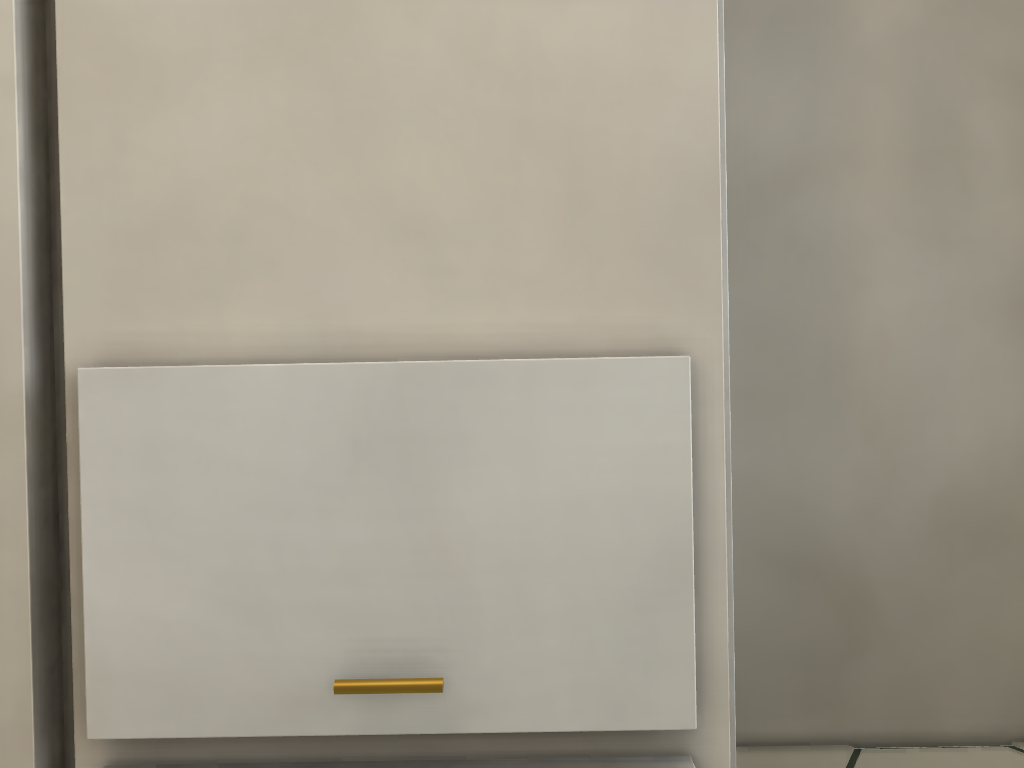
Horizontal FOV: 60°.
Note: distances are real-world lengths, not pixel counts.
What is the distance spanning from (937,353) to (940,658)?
642 millimetres

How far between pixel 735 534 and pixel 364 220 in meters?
1.255

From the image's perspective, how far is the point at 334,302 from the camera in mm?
883

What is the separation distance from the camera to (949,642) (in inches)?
73.34

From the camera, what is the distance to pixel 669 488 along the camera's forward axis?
2.782 feet

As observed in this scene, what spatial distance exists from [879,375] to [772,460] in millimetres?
286

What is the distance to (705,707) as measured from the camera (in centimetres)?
88.6

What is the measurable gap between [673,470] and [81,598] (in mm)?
603

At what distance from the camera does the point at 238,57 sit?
0.881 m

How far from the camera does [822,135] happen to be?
1851 mm

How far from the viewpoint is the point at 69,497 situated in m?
0.888

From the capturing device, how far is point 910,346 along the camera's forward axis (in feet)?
6.086

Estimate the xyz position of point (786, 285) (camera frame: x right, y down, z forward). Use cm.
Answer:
(57.5, -20.6, 185.6)

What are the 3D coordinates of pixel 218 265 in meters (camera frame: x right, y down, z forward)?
(-0.293, -0.118, 0.884)

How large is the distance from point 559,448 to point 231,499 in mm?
319

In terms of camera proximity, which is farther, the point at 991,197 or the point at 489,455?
the point at 991,197

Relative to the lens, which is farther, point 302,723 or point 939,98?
point 939,98

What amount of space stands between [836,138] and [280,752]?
1592mm

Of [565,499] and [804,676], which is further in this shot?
[804,676]

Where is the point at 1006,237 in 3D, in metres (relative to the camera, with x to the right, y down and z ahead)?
(1.033, -0.306, 1.850)

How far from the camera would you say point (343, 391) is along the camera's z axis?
849 mm
